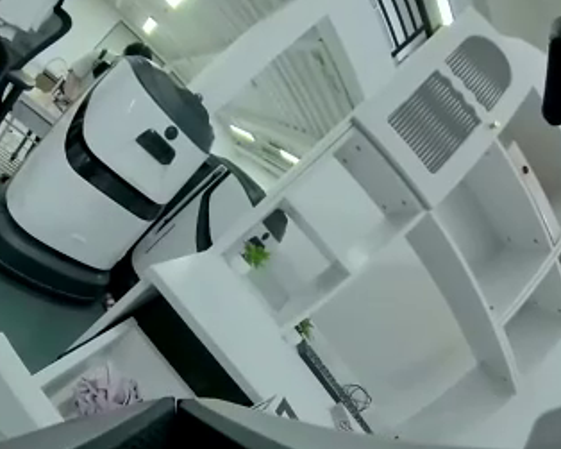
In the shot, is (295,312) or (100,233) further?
(100,233)

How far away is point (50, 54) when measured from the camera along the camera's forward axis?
12.020ft

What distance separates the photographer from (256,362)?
0.404 metres

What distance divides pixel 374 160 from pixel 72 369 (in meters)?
0.799

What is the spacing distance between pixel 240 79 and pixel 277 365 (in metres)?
1.771

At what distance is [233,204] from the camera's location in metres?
1.405

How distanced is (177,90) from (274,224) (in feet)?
2.964

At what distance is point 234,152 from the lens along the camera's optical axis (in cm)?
574.1

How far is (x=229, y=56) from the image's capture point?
1.753 meters

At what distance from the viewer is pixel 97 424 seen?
0.186 feet

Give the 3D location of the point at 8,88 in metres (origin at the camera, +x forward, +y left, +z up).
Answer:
(0.677, 1.000, 0.627)

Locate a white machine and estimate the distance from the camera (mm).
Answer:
(124,156), 859 mm

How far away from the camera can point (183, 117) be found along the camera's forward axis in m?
0.942

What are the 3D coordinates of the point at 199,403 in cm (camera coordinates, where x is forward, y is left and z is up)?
(8.5, 2.6, -6.8)

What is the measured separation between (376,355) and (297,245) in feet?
2.543

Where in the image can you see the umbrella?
(104, 390)

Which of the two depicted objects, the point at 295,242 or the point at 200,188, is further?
the point at 295,242

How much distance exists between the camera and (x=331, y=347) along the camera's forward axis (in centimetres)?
91.7

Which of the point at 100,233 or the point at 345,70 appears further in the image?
the point at 345,70
